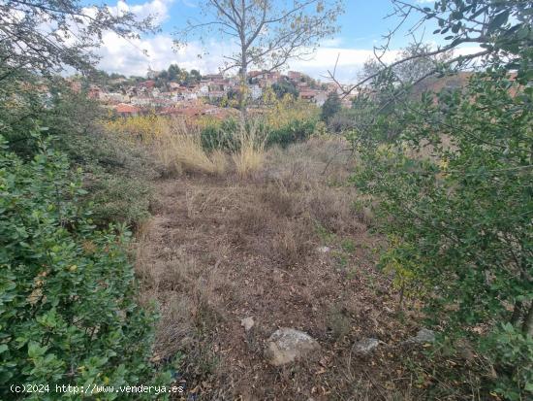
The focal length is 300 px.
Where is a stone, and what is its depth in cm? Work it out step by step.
Location: (289, 347)
Edge pixels: (265, 350), (316, 341)
Size in the image = sqrt((316 - 265)**2 + (350 - 341)**2) = 52 px
Physical size ~ 32.0 cm
Distance = focal length * physical size / size in the image = 300 * 32.0 / 52 = 184.6 cm
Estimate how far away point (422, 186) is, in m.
1.527
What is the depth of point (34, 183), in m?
1.192
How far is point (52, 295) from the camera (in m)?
1.120
